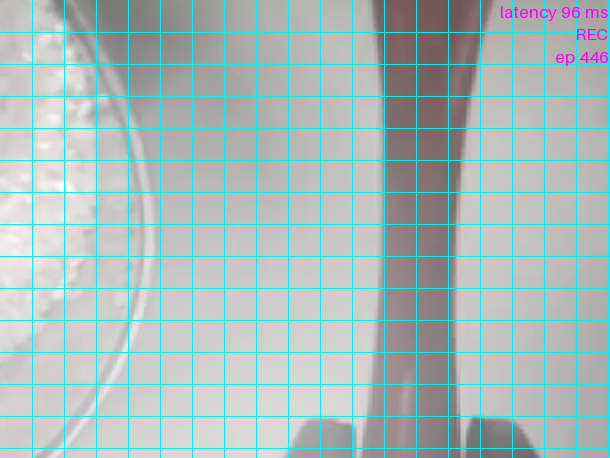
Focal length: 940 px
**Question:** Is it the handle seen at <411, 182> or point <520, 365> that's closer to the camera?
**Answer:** The handle seen at <411, 182>

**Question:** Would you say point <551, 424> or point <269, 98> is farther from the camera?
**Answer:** Point <551, 424>

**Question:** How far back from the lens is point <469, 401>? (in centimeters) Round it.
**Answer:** Around 28 cm

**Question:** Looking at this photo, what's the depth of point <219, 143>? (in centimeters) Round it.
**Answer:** Around 21 cm

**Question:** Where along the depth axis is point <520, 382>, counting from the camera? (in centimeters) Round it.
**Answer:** Around 28 cm

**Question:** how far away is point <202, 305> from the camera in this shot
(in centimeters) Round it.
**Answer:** Around 24 cm

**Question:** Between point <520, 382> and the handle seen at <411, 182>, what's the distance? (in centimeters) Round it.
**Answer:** Around 20 cm

